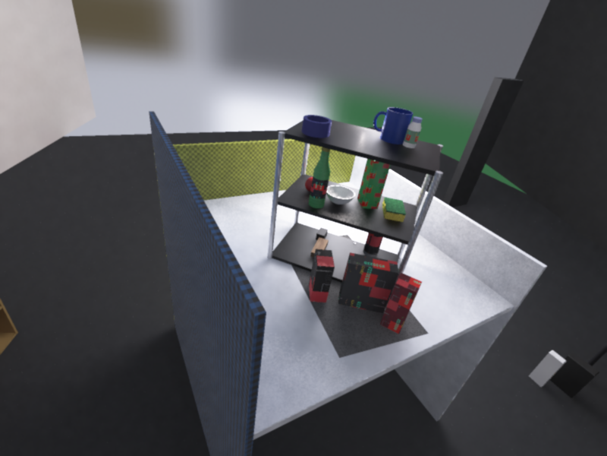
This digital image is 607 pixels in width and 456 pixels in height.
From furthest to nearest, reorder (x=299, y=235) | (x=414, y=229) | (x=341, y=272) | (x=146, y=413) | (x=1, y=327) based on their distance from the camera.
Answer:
(x=1, y=327), (x=146, y=413), (x=299, y=235), (x=341, y=272), (x=414, y=229)

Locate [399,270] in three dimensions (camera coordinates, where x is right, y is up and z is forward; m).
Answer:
(0.344, -0.153, 1.165)

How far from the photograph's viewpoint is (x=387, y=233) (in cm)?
113.0

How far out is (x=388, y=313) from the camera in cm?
110.2

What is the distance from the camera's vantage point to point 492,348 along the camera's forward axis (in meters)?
2.29

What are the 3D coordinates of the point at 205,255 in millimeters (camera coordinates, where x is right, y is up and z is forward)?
(-247, -70, 818)

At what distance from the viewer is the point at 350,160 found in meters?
2.02

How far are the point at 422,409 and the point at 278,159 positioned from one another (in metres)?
1.65

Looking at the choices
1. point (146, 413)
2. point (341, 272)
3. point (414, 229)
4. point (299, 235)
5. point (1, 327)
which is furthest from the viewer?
point (1, 327)

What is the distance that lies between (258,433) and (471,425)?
156.5cm

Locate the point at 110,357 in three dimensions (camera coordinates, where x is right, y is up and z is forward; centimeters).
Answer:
(-110.2, -73.8, 185.8)

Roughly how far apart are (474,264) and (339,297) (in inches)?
26.75

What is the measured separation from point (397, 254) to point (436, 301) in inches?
11.09

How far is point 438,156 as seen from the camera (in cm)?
109.2

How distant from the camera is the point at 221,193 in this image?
171.1 centimetres

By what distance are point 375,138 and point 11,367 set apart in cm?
217.9

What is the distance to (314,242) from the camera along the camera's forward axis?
1479 millimetres

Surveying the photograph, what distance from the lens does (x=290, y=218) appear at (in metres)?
1.65

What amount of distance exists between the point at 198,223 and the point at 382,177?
2.261 ft

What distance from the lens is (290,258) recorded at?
1.35m

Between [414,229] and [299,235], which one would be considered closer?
[414,229]

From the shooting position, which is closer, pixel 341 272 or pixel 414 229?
pixel 414 229

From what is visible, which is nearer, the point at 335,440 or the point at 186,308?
the point at 186,308
